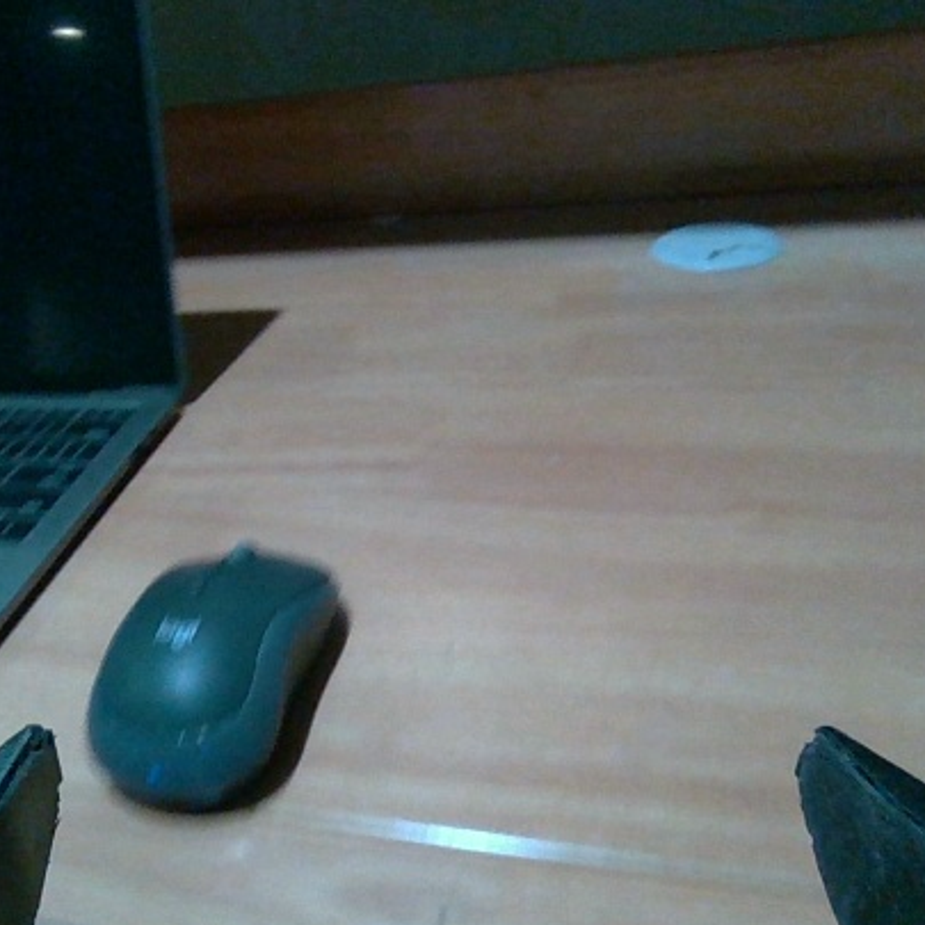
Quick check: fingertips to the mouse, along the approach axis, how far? Approx. 0.112m.
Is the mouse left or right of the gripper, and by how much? Left 0.046m.
